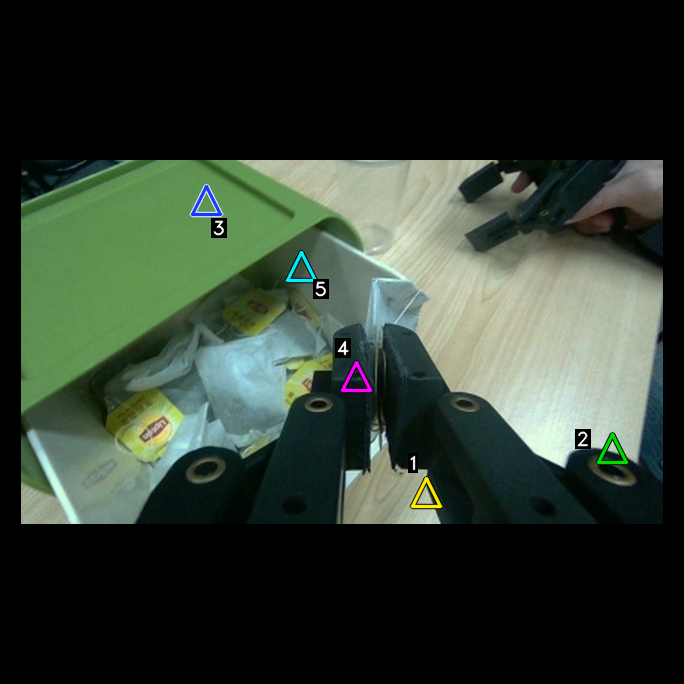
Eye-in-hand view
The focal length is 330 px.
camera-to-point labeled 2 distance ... 20.8 cm
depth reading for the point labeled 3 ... 16.3 cm
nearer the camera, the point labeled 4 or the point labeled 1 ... The point labeled 4
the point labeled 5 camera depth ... 18.7 cm
